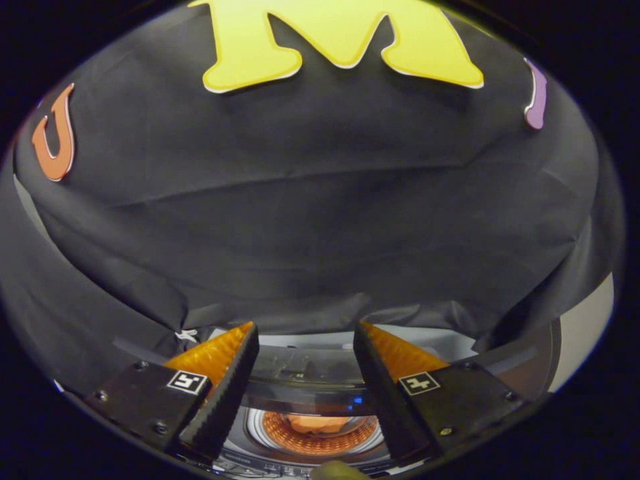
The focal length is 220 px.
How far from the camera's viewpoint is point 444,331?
894mm

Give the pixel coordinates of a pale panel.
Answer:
[585, 334]

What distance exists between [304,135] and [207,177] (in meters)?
0.177

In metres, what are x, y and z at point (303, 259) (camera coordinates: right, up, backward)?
(-0.040, -0.054, -0.532)

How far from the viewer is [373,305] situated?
90.0cm

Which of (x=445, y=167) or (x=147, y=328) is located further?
(x=147, y=328)

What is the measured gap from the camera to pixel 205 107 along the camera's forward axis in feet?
0.670

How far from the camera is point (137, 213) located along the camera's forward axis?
1.131ft

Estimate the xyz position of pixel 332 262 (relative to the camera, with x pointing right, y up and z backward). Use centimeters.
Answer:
(3.2, -6.6, -55.6)

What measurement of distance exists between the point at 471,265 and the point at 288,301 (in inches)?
28.85

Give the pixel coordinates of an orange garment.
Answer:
(319, 423)

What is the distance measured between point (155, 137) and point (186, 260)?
400mm

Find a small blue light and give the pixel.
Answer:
[357,401]

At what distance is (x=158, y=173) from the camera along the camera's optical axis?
0.278 metres

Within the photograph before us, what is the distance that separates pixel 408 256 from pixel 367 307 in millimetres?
476

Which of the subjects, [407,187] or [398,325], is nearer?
[407,187]

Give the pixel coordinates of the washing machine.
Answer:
(305, 373)

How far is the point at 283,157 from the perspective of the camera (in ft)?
0.956

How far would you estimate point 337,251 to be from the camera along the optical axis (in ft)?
1.676

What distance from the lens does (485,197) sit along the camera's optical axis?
1.209 feet

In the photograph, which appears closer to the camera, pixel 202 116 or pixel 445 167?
pixel 202 116
